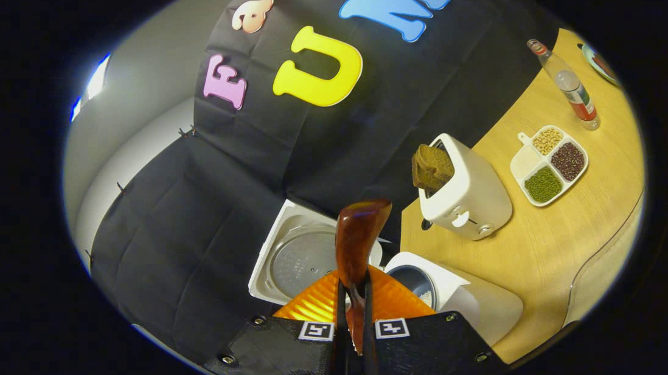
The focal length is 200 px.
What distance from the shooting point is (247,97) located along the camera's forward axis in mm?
787

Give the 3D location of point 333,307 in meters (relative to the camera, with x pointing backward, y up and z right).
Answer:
(-0.085, -0.071, -0.002)

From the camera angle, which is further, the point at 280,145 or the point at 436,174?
the point at 280,145

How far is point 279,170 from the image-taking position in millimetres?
1038

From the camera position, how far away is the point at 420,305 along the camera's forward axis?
0.260 feet

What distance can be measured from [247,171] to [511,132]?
1306mm

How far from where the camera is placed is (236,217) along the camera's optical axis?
3.150ft

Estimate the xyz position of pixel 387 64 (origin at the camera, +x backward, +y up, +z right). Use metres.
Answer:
(-0.519, 0.467, 0.169)

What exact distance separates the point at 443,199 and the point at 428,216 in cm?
5.0

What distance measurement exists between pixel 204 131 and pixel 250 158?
0.488m

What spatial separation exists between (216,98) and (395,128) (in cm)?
97.6

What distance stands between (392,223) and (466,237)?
2.253 feet

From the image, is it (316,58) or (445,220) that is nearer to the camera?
(445,220)

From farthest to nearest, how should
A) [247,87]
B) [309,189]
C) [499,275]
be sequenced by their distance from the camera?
[309,189] > [247,87] > [499,275]

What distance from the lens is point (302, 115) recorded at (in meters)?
0.765

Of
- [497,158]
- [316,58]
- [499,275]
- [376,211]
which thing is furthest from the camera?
[316,58]

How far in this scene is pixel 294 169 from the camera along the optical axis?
0.991m

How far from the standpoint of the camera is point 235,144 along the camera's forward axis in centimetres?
104.7

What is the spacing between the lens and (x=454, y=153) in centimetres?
32.4

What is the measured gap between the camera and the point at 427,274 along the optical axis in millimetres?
249

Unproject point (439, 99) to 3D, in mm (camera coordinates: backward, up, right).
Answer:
(-538, 340, 353)

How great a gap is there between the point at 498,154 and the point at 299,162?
32.79 inches

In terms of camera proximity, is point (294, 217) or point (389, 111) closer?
point (294, 217)
